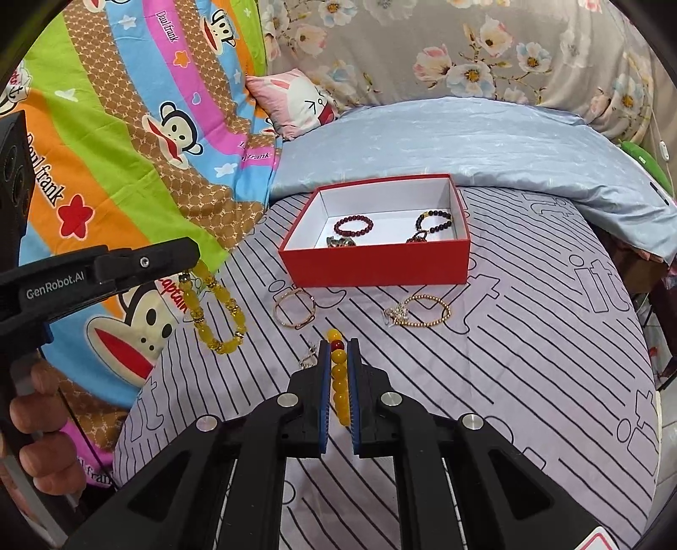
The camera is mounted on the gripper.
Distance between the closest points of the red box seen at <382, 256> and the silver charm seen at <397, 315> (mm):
26
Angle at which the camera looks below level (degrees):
41
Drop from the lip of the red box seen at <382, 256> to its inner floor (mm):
62
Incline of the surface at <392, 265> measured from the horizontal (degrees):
87
